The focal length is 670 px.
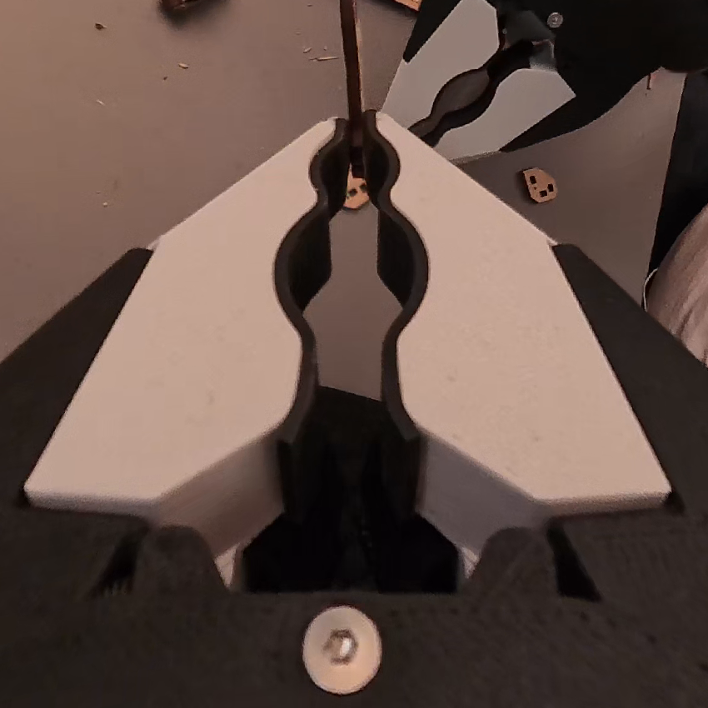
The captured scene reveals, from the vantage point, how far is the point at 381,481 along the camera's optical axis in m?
0.319

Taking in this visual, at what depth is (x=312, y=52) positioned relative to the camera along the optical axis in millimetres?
298

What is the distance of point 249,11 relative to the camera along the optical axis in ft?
0.933

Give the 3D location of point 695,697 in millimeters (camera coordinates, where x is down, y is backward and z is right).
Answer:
(23, -55, 24)

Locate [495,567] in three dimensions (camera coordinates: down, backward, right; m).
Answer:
(0.017, -0.065, 0.012)

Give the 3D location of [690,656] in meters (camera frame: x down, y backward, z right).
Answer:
(0.021, -0.057, 0.025)

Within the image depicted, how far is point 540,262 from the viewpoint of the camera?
0.092 meters

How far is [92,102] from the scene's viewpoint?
26.9cm

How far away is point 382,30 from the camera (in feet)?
1.011

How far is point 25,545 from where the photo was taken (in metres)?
0.068

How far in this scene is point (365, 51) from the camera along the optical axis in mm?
306

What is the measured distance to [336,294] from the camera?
1.048 ft
